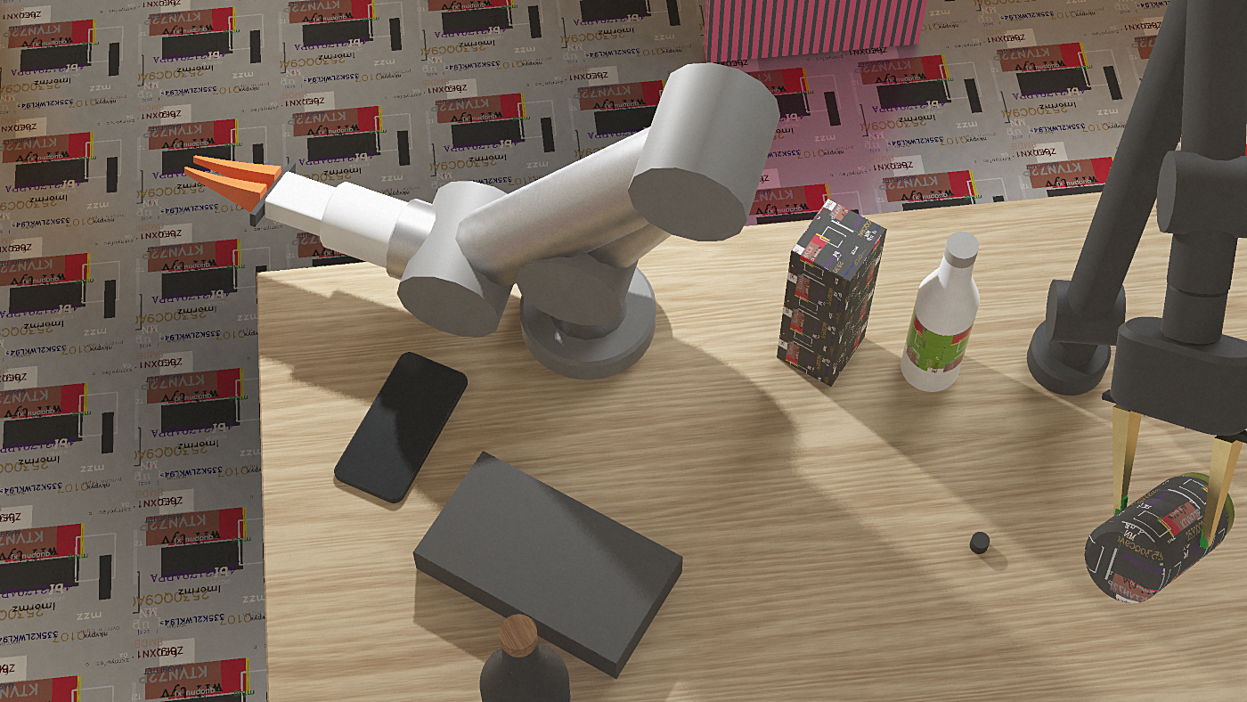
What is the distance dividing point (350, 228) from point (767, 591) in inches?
21.39

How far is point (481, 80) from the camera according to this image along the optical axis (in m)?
3.401

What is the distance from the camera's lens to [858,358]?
6.760 feet

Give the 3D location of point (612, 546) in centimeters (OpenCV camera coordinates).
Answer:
(-1.1, 18.7, 191.3)

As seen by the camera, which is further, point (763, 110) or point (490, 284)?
point (490, 284)

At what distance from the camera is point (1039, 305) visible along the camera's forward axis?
2.092 meters

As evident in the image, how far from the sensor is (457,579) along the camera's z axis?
6.246 feet

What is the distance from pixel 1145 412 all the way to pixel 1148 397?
0.014 m

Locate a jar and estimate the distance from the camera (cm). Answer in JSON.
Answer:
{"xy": [1153, 539], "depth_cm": 152.1}

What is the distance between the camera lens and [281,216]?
201.0cm

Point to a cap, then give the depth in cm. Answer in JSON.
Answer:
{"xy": [979, 542], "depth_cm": 194.3}

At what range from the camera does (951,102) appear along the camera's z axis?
3.377m

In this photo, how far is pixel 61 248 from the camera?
3235mm

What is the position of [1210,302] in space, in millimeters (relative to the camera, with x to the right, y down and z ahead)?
(438, -36, 1490)

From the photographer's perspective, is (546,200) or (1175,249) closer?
(1175,249)

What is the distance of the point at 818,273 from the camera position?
188.5 centimetres

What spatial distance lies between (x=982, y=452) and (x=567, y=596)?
1.472ft

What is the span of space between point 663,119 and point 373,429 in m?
0.486

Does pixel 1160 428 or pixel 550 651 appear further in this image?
pixel 1160 428
